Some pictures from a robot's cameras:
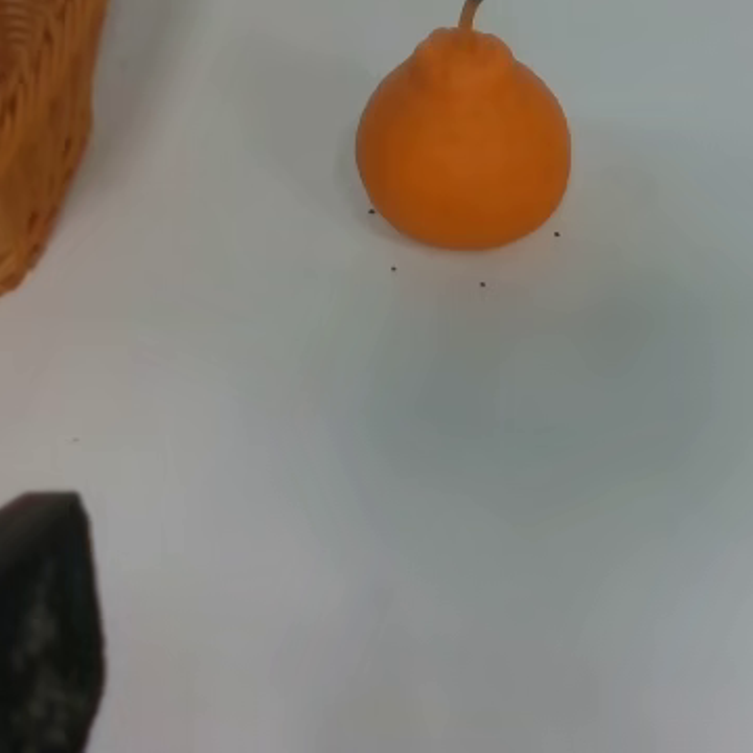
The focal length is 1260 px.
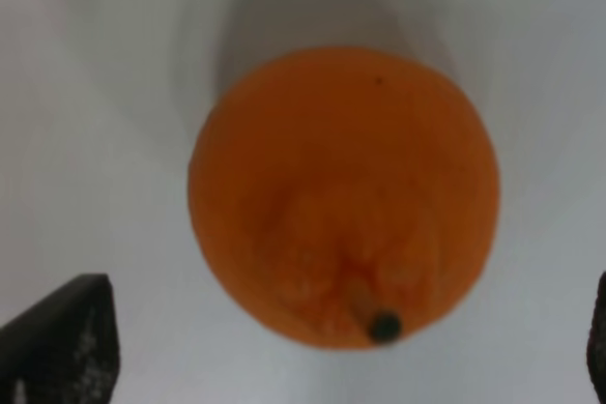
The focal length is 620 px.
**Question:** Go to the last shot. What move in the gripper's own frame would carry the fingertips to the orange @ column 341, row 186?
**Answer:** left: 0.002 m / up: 0.016 m / forward: 0.026 m

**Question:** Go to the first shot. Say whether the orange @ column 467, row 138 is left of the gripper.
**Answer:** yes

